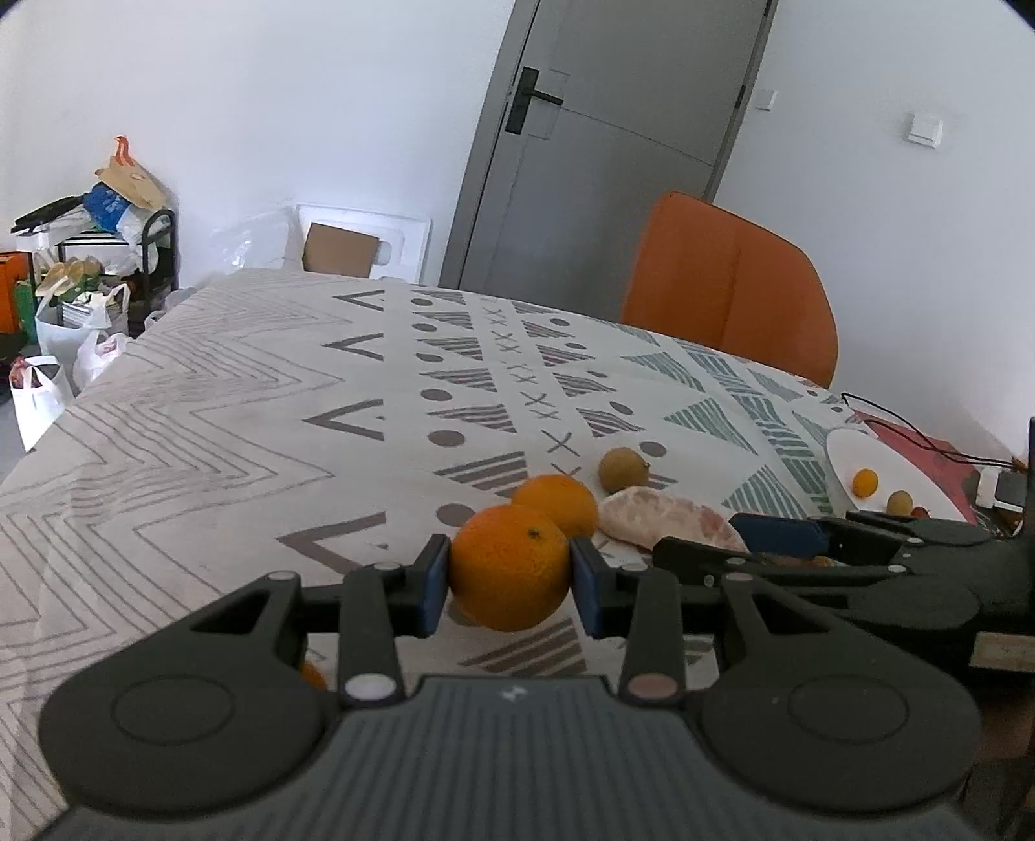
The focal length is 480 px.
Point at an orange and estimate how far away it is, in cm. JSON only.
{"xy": [508, 559], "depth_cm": 13.0}
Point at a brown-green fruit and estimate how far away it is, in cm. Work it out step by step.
Position in the image: (623, 468)
Endpoints: (598, 474), (646, 462)
Apparent span = sqrt((646 - 598)**2 + (474 - 462)**2) = 49 px
True span ~ 2.6 cm
Depth = focal length * true span / apparent span = 480 * 2.6 / 49 = 25.5 cm
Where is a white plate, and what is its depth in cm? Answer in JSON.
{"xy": [853, 451], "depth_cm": 33.2}
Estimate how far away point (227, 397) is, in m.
0.228
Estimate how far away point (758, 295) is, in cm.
75.8
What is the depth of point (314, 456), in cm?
21.1
